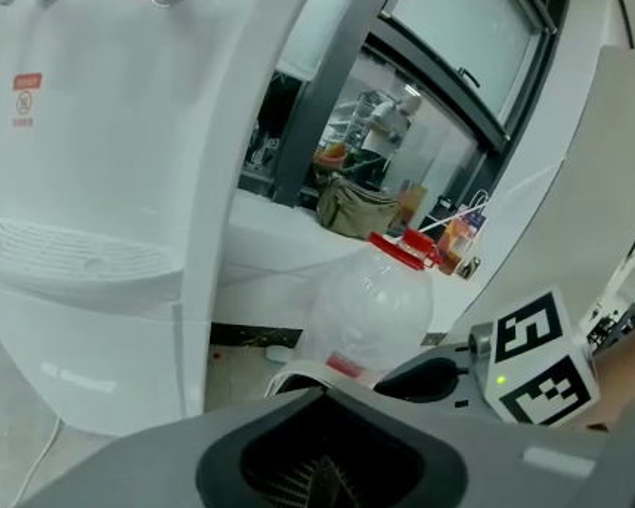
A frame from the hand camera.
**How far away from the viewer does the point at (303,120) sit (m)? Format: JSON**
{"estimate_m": 0.626}

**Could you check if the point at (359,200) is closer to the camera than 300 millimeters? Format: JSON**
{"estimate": false}

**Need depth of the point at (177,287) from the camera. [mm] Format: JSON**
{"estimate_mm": 168}

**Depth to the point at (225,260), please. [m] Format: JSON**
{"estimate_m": 0.490}

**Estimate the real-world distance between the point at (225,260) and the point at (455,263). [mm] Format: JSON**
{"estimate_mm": 843}

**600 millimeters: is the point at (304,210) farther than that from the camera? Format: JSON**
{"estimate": true}

